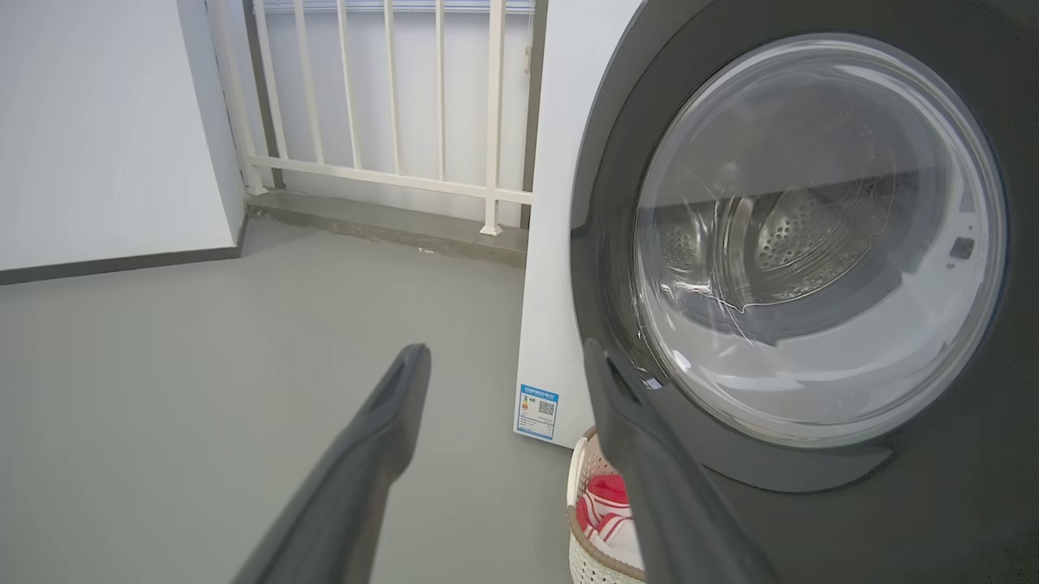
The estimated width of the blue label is 0.065 m.
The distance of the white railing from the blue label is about 0.848 m.
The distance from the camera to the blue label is 0.650 m.
